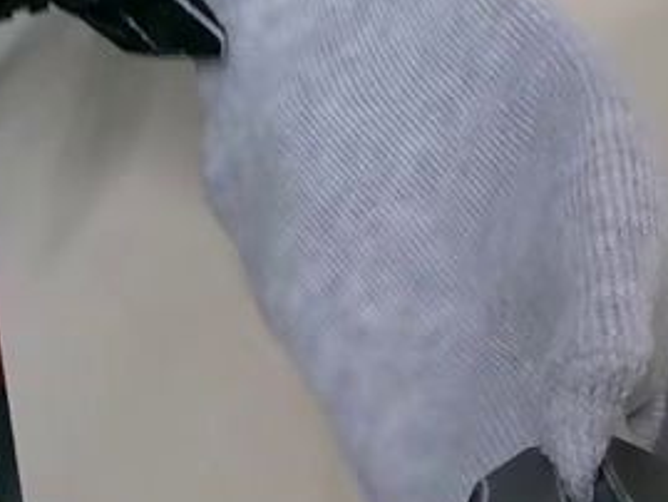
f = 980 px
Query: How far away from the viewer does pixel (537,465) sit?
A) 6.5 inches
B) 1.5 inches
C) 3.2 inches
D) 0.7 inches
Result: C)
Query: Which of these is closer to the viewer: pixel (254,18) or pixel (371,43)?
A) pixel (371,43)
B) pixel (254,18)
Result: A)
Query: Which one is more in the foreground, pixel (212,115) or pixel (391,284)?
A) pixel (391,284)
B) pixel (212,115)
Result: A)
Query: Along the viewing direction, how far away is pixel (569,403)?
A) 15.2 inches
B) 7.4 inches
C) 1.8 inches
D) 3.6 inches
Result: D)
